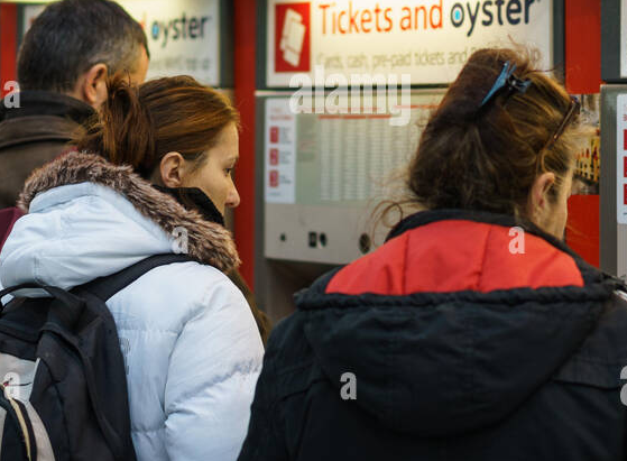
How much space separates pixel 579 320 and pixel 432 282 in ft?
0.54

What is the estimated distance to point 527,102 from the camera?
5.16 ft

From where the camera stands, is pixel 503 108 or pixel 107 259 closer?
pixel 503 108

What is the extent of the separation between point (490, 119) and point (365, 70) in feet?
4.97

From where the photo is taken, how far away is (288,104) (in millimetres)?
3231

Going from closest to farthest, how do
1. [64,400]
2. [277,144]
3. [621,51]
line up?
[64,400]
[621,51]
[277,144]

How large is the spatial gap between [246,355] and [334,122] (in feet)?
4.33

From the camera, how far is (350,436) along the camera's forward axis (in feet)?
5.05

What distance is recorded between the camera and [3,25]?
13.4ft

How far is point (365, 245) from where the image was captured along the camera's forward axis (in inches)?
120

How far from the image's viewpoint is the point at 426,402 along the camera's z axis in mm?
1439

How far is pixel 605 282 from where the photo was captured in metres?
1.49

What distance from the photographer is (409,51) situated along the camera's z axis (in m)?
2.95

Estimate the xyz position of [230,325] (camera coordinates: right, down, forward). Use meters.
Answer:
(-0.11, 0.13, 1.88)

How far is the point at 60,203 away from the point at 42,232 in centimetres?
6

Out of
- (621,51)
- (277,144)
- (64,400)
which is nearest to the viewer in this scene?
(64,400)

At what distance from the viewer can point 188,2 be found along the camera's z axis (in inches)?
136

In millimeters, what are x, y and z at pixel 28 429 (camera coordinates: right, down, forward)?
(-376, 261, 1822)

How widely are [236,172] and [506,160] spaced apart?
1870 millimetres

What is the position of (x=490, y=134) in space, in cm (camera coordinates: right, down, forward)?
(20, -11, 156)

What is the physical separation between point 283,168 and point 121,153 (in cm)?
126

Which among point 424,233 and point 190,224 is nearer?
point 424,233

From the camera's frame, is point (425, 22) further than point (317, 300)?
Yes
